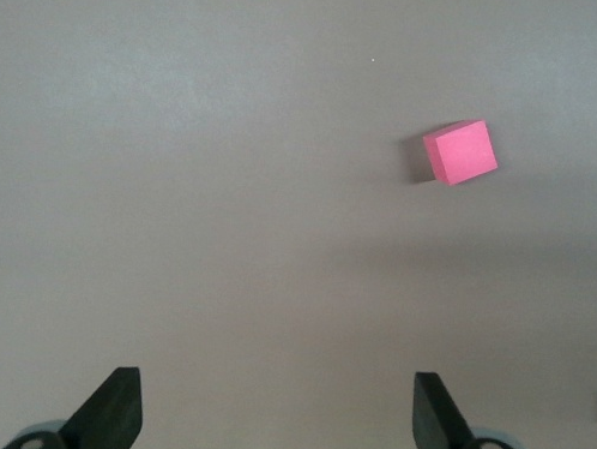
**Question:** How far back from the lens is pixel (474, 59)?
**Answer:** 56.9cm

**Question:** How far off is pixel (525, 147) from pixel (325, 93)?
**Answer:** 26.7cm

**Question:** Using depth, how far is pixel (474, 59) from pixel (137, 276)?
**Answer:** 52.5cm

